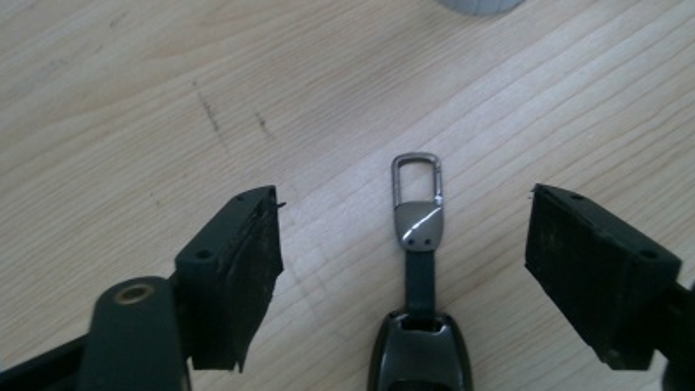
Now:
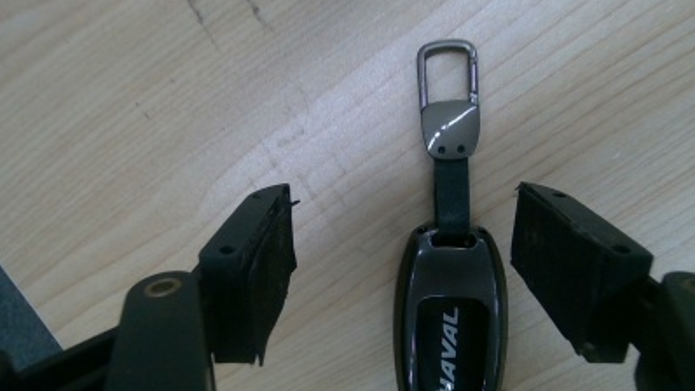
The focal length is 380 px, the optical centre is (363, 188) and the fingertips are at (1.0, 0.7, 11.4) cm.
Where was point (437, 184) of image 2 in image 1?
[408, 274]
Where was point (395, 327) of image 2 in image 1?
out of view
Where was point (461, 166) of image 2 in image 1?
[428, 258]
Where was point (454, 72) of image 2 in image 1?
[422, 178]
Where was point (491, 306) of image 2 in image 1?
out of view
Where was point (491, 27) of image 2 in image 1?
[452, 144]
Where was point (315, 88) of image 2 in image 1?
[306, 186]
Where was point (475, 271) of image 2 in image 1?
[442, 356]
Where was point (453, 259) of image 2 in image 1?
[421, 342]
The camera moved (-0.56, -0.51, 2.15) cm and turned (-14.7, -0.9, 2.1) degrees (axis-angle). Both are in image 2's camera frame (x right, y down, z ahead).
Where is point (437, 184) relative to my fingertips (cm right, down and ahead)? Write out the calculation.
In image 1: (408, 274)
Lens distortion: small
Without the rotation = (408, 274) rotated by (14.7, 0.9, -2.1) degrees = (414, 173)
Shift in x = 414 − 437 = -23 px
Pixels from centre = 414 − 363 = 51 px
Depth = (focal length × move right − pixels from centre × move ahead) ÷ shift = (380 × (-0.56) − 51 × 2.15) ÷ (-23) = (-212.8 − 109.65) ÷ (-23) = -322.45 ÷ (-23) = 14.0 cm
Right of the camera = (x − centre x) × depth ÷ focal length = (437 − 363) × 14.0 ÷ 380 = 2.7 cm
Down from the camera = (y − centre y) × depth ÷ focal length = (184 − 188) × 14.0 ÷ 380 = -0.1 cm
Offset = (right, down, depth) − fingertips = (2.7, -0.1, 14.0) − (1.0, 0.7, 11.4) = (1.7, -0.8, 2.6) cm
If I closed now, would that point be between the fingertips? no
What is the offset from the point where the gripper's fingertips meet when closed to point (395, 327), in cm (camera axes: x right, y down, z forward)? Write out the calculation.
In image 1: out of view, so can't triangulate
Depth by eye ≈ 13.9 cm
Right of the camera = (x − centre x) × depth ÷ focal length = (395 − 363) × 13.9 ÷ 380 = 1.2 cm
Down from the camera = (y − centre y) × depth ÷ focal length = (327 − 188) × 13.9 ÷ 380 = 5.1 cm
Offset = (right, down, depth) − fingertips = (1.2, 5.1, 13.9) − (1.0, 0.7, 11.4) = (0.2, 4.4, 2.5) cm
If I closed now, would that point be between the fingertips? no
